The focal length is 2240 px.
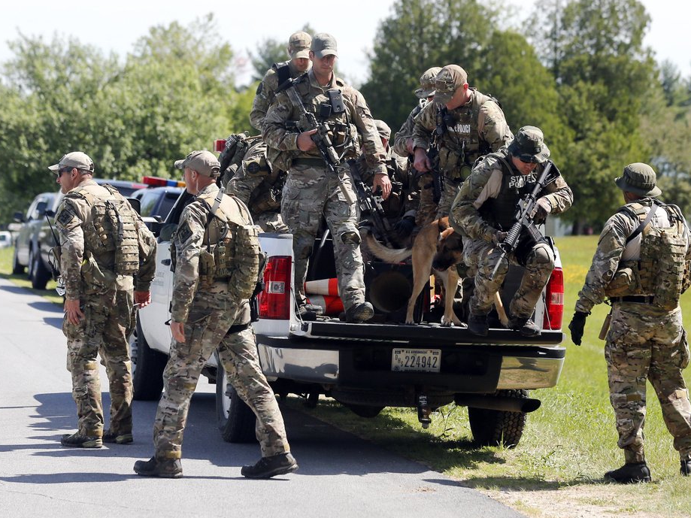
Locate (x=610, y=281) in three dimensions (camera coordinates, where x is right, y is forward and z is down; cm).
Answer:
(164, 1388, 14)

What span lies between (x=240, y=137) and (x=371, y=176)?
2.32 m

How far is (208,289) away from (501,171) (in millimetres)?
2327

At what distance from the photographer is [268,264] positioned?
563 inches

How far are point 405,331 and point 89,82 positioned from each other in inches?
2092

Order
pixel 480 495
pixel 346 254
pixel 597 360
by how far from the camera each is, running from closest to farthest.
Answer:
pixel 480 495 < pixel 346 254 < pixel 597 360

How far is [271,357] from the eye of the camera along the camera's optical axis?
14265 mm

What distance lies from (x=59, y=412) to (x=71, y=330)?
3044 mm

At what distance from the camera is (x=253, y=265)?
526 inches

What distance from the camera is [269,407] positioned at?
13507mm

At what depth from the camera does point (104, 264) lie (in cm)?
1554

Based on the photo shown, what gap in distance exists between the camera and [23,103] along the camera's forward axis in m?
65.4

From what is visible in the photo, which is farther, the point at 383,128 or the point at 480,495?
the point at 383,128

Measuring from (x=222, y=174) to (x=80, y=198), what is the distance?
4.59m

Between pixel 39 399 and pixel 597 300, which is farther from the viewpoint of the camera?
pixel 39 399

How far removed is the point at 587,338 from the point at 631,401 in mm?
22628

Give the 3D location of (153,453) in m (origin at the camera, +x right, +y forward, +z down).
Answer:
(-1.29, 15.01, 1.31)

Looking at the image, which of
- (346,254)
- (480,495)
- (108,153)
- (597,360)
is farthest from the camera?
(108,153)

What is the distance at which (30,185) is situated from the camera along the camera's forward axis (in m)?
65.6

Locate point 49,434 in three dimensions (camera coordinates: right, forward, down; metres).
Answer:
(-2.16, 16.36, 1.28)

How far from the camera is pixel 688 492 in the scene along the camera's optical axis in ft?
43.3

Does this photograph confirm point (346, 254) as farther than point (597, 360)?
No

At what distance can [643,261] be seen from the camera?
13968mm
